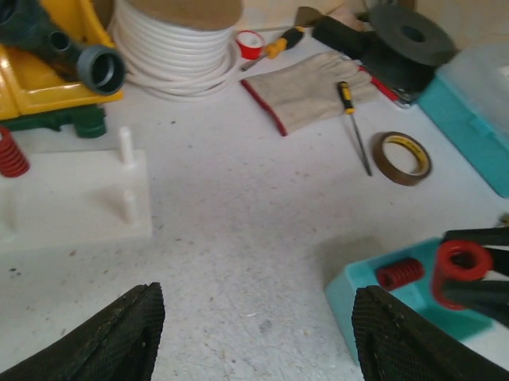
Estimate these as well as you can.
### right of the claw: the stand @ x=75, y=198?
No

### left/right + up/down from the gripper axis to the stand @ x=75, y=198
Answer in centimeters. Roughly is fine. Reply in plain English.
In the gripper's frame, pointing the fingers straight at the stand @ x=75, y=198 calls for a shift of 21 cm left and 8 cm down.

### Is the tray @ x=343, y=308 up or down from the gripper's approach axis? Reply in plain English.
For pointing at the tray @ x=343, y=308, the required vertical shift in the gripper's frame is down.

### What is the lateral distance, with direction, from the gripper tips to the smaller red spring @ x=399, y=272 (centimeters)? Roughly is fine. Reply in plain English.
Relative to the jaws, the side-to-side position of the smaller red spring @ x=399, y=272 is 17 cm right.

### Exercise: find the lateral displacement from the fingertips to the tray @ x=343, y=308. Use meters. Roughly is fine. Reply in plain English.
Centering the tool tip on the tray @ x=343, y=308 calls for a sideways translation of 0.09 m right.

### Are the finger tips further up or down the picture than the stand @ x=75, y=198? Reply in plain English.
The finger tips are further down in the picture.

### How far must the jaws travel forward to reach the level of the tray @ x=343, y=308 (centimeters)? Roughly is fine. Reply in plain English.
Along the tool axis, the tray @ x=343, y=308 sits beyond the tool tip by 18 cm.

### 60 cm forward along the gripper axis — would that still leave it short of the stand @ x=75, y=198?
No

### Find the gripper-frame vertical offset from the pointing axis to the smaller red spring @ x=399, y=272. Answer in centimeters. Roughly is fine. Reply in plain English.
The gripper's vertical error to the smaller red spring @ x=399, y=272, expressed in its own frame, is 17 cm down.

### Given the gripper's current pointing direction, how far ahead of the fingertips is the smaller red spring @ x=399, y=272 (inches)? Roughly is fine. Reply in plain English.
For the fingertips to be even with the smaller red spring @ x=399, y=272, the arm must advance 9 in.

